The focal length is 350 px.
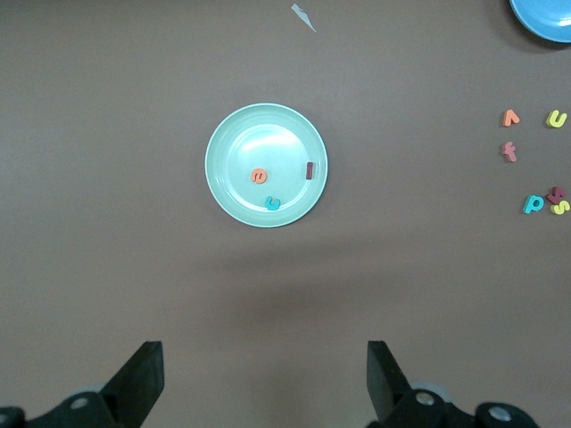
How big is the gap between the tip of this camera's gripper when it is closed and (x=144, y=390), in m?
0.056

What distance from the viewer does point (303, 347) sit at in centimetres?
62.0

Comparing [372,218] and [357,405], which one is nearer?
[372,218]

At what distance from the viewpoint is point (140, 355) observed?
0.439ft

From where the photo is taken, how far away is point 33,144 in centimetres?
58.4

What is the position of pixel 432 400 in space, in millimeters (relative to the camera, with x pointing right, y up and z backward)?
(43, -54, -101)

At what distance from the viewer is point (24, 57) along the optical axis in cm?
56.4

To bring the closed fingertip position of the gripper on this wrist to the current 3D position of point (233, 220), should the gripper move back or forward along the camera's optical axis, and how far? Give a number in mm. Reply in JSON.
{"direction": "forward", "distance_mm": 427}

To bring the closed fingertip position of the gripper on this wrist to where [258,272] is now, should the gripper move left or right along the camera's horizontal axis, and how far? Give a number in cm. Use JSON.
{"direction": "left", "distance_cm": 4.2}

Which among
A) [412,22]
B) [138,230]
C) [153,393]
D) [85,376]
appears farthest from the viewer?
[85,376]

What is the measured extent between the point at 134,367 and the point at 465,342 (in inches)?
24.93

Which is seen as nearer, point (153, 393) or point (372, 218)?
point (153, 393)

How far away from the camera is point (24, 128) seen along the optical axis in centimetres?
58.1

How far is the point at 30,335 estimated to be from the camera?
63.4cm

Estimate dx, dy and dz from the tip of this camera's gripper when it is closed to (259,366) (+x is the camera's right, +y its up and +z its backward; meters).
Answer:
(-0.043, -0.210, -0.464)

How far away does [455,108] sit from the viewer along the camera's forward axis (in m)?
0.555

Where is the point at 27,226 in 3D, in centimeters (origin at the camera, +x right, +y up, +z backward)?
(-46.1, -1.6, -60.5)

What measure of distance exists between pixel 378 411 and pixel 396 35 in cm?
56.6

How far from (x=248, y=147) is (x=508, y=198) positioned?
442mm

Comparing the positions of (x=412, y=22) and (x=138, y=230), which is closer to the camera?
(x=412, y=22)

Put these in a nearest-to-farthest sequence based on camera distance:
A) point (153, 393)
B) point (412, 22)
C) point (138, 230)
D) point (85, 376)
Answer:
point (153, 393)
point (412, 22)
point (138, 230)
point (85, 376)

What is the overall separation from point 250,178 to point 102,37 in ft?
1.083

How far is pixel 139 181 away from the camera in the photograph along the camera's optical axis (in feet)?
1.926

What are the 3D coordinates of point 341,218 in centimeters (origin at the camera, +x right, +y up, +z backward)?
(9.0, -0.2, -58.6)

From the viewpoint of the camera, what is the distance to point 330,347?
2.030 ft

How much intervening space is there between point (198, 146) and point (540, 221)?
58.7cm

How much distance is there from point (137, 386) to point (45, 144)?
0.612 m
